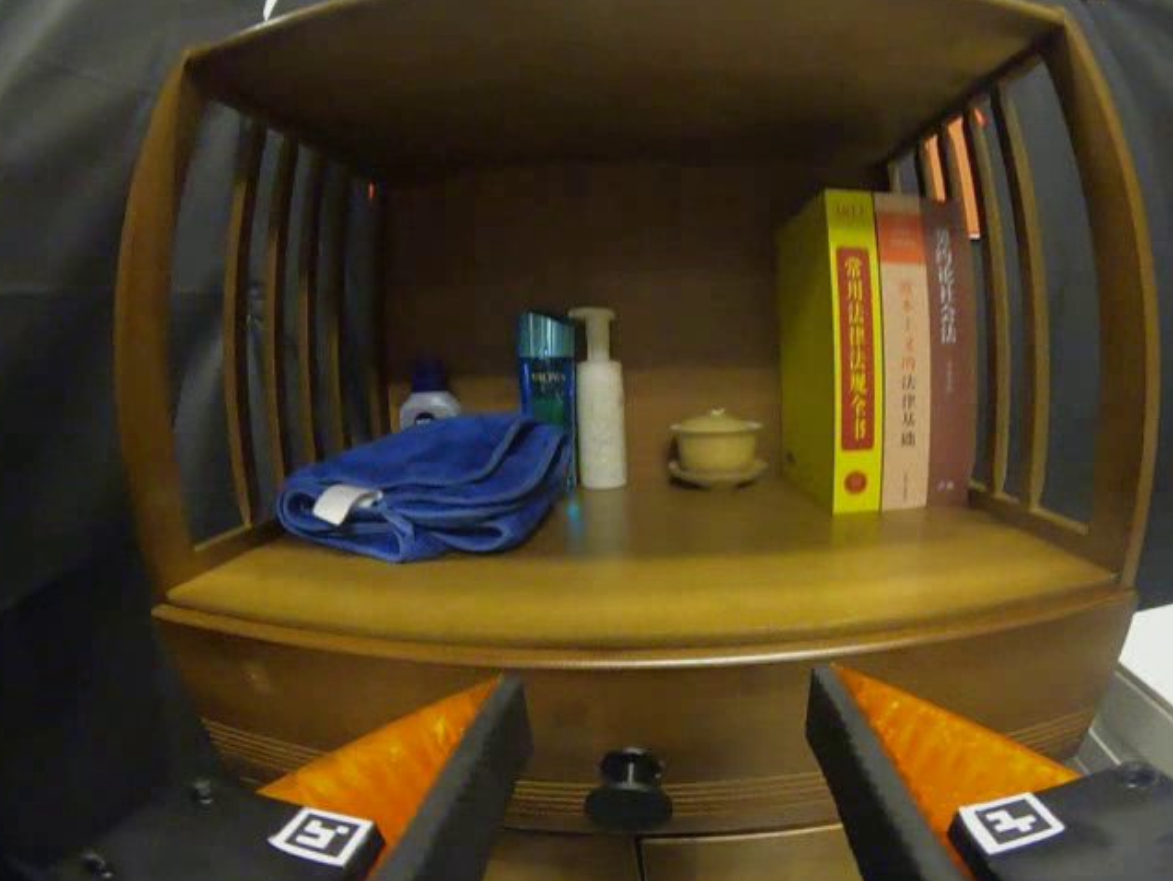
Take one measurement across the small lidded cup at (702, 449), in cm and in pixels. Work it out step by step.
Physical size: about 8.7 cm
Edges: (669, 449), (759, 449)
Apparent size = 759 - 669 = 90 px
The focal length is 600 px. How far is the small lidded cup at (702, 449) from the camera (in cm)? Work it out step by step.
Distance from the camera = focal length * physical size / apparent size = 600 * 8.7 / 90 = 58.0 cm
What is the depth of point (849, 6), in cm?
28.7
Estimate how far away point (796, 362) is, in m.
0.579
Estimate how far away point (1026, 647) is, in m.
0.263
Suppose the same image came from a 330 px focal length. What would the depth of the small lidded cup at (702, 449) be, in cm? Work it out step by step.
Distance from the camera = focal length * physical size / apparent size = 330 * 8.7 / 90 = 31.9 cm
